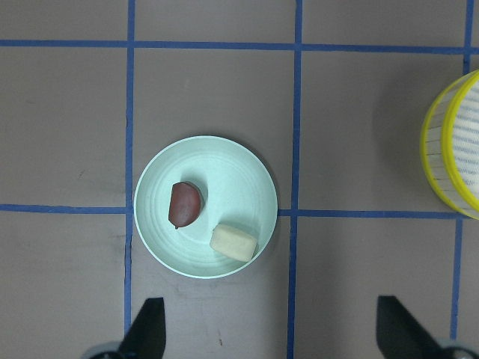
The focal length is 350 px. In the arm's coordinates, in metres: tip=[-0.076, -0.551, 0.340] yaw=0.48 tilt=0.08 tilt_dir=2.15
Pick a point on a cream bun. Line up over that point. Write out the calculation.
Cream bun: pixel (233, 242)
Where the gripper would land: (252, 212)
Gap right in the picture ~ -0.026 m
Gap up in the picture ~ -0.034 m
Picture right, in the arm's axes = (cos(yaw), sin(yaw)) = (cos(0.48), sin(0.48)) = (0.887, 0.462)
Picture up, in the arm's axes = (-sin(yaw), cos(yaw)) = (-0.462, 0.887)
Move = gap right * picture right + gap up * picture up = -0.026 * (0.887, 0.462) + (-0.034) * (-0.462, 0.887) = (-0.007, -0.042) m
Goal = tip + move = (-0.076, -0.551) + (-0.007, -0.042) = (-0.083, -0.593) m
Length of the move = sqrt((-0.007)**2 + (-0.042)**2) = 0.043 m
Already lined up (within 0.02 m)? 0.043 >= 0.02, so no
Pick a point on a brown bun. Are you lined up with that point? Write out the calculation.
Brown bun: pixel (185, 206)
Where the gripper would land: (252, 212)
Gap right in the picture ~ -0.091 m
Gap up in the picture ~ 0.014 m
Picture right, in the arm's axes = (cos(yaw), sin(yaw)) = (cos(0.48), sin(0.48)) = (0.887, 0.462)
Picture up, in the arm's axes = (-sin(yaw), cos(yaw)) = (-0.462, 0.887)
Move = gap right * picture right + gap up * picture up = -0.091 * (0.887, 0.462) + 0.014 * (-0.462, 0.887) = (-0.087, -0.030) m
Goal = tip + move = (-0.076, -0.551) + (-0.087, -0.030) = (-0.163, -0.581) m
Length of the move = sqrt((-0.087)**2 + (-0.030)**2) = 0.092 m
Lined up (within 0.02 m)? 0.092 >= 0.02, so no
